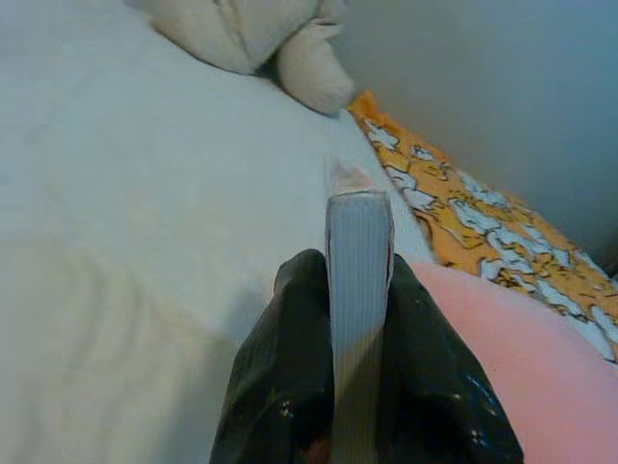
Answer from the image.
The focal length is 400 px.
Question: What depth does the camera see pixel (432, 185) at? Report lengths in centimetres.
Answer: Somewhere near 96.6 cm.

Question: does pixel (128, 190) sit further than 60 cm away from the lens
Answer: No.

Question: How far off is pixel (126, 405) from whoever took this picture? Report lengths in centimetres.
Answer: 23.2 cm.

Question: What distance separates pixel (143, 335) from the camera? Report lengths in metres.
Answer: Estimated at 0.274 m.

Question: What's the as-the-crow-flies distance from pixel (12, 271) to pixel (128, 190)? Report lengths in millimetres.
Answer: 149 mm

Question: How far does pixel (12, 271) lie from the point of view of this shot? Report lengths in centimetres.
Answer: Pixel (12, 271) sits about 26.4 cm away.

